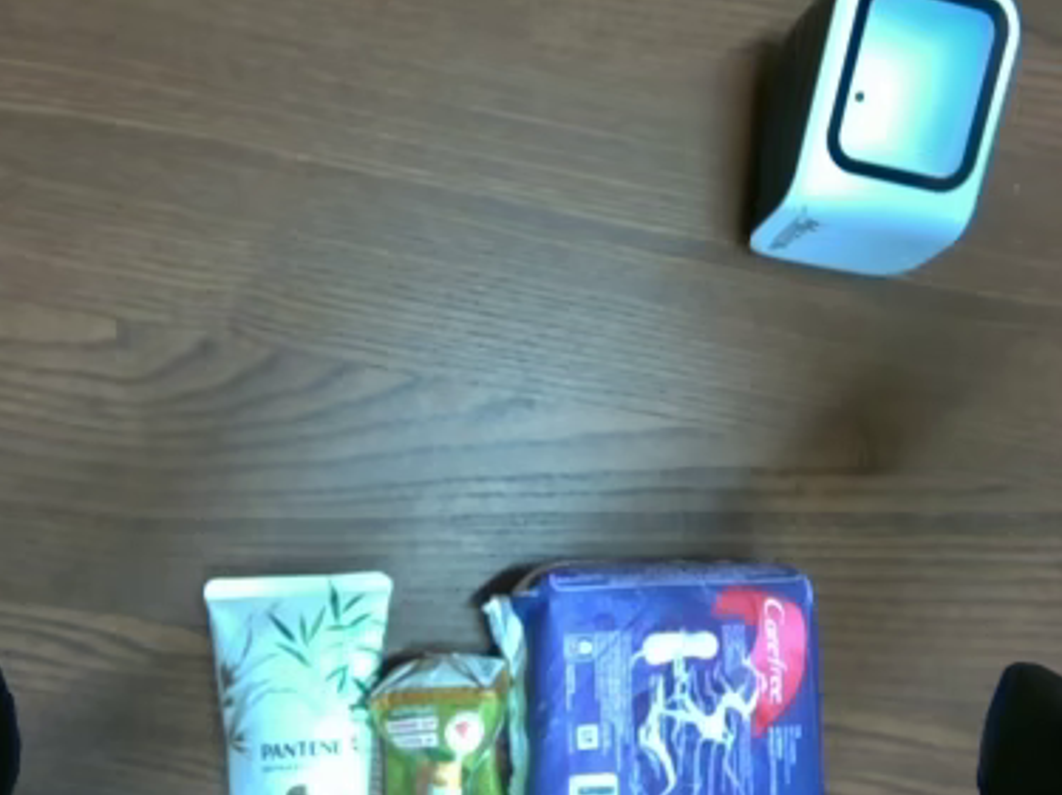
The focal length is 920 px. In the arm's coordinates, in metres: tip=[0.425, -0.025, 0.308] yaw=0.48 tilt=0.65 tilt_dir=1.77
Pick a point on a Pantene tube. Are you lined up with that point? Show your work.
Pantene tube: pixel (298, 623)
Where the gripper would land if lowered vertically: (329, 581)
Gap right in the image ≈ -0.012 m
Gap up in the image ≈ -0.017 m
Image right, in the arm's axes = (cos(yaw), sin(yaw)) = (cos(0.48), sin(0.48)) = (0.887, 0.462)
Image up, in the arm's axes = (-sin(yaw), cos(yaw)) = (-0.462, 0.887)
Move = gap right · image right + gap up · image up = -0.012 · (0.887, 0.462) + (-0.017) · (-0.462, 0.887) = (-0.003, -0.021) m
Goal = tip + move = (0.425, -0.025) + (-0.003, -0.021) = (0.422, -0.046) m
Length of the move = √((-0.003)² + (-0.021)²) = 0.021 m
Lined up (within 0.02 m)? 0.021 ≥ 0.02, so no
